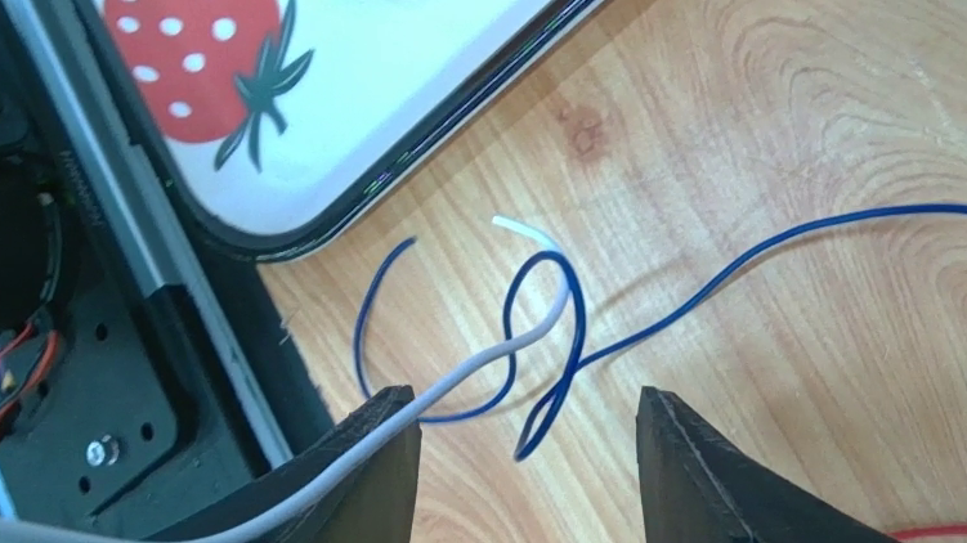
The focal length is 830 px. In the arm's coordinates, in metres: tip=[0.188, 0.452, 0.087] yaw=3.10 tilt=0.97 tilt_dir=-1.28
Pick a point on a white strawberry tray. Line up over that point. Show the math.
White strawberry tray: pixel (305, 63)
Spot straight below the gripper: (644, 384)
Gap right in the picture: about -0.103 m
Gap up in the picture: about 0.095 m
Picture right, in the arm's axes = (cos(yaw), sin(yaw)) = (cos(3.10), sin(3.10)) = (-0.999, 0.042)
Picture up, in the arm's axes = (-sin(yaw), cos(yaw)) = (-0.042, -0.999)
Move = gap right * picture right + gap up * picture up = -0.103 * (-0.999, 0.042) + 0.095 * (-0.042, -0.999) = (0.099, -0.099) m
Goal = tip + move = (0.188, 0.452) + (0.099, -0.099) = (0.287, 0.353) m
Distance to move = sqrt(0.099^2 + (-0.099)^2) = 0.140 m
Lined up to begin with (within 0.02 m)? 0.140 >= 0.02, so no
